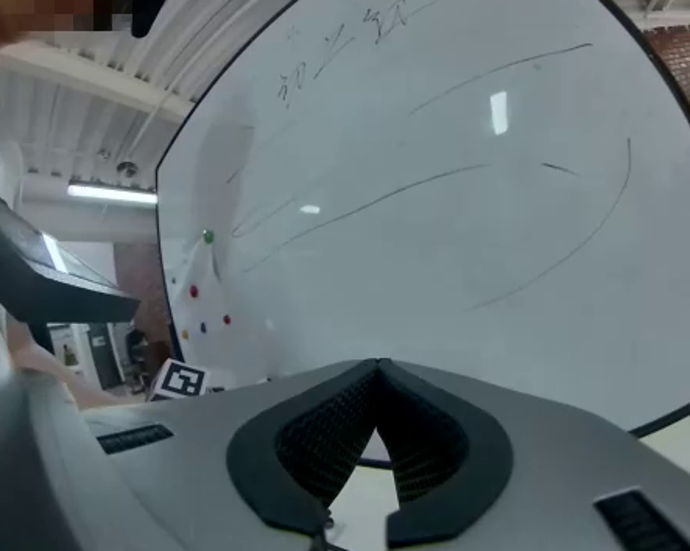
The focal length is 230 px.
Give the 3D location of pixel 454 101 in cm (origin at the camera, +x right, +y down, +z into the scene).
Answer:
(12.9, -21.2, 22.0)

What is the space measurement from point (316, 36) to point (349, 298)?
50.3 cm

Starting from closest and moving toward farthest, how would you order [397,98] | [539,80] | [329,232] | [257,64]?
[539,80] → [397,98] → [329,232] → [257,64]

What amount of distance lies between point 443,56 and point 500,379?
424 millimetres

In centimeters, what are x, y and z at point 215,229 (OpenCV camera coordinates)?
(-32.8, -10.7, 56.0)

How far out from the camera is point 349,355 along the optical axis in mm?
362

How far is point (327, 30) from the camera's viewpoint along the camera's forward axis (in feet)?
1.018

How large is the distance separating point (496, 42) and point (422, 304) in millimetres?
357

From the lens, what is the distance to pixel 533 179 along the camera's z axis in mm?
188

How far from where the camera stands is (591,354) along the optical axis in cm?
17.5

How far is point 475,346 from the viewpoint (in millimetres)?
253

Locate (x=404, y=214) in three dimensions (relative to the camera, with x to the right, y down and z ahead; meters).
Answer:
(0.074, -0.077, 0.282)

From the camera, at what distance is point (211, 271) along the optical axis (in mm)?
582

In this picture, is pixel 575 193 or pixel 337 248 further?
pixel 337 248

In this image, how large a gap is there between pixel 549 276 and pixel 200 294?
762 millimetres

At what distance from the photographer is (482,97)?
199mm

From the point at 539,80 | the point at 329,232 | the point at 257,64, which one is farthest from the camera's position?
the point at 257,64

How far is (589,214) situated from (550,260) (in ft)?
0.218

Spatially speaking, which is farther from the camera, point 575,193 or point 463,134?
point 463,134

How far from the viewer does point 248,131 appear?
0.463m

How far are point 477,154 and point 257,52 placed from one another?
618 millimetres

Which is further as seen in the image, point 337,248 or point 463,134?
point 337,248

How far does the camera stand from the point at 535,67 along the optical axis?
0.153 m
